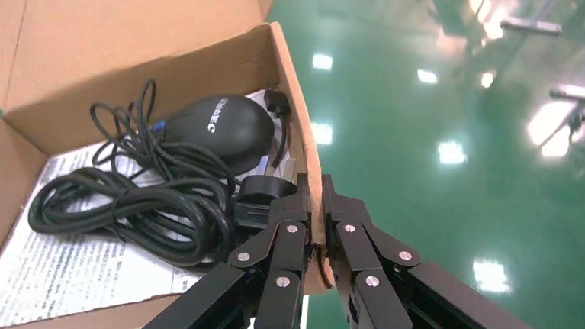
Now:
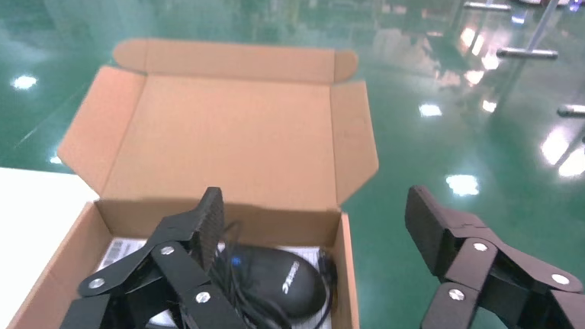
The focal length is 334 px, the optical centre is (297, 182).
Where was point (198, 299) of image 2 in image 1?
on the gripper
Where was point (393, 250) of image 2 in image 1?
hidden
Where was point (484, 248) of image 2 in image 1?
on the gripper
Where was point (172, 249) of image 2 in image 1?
on the gripper
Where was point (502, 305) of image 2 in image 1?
on the gripper
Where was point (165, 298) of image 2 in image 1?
on the gripper
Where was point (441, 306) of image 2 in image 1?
on the gripper
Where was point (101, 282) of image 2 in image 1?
on the gripper
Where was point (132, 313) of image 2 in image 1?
on the gripper
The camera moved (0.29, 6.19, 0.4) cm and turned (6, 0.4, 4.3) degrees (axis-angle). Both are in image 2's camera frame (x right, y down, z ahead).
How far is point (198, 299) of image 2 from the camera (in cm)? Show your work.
Match in image 1: it moves with the camera, so can't triangulate
Depth ≈ 8.3 cm
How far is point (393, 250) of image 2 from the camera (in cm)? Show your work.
Match in image 1: hidden, so can't triangulate
Depth ≈ 33.3 cm
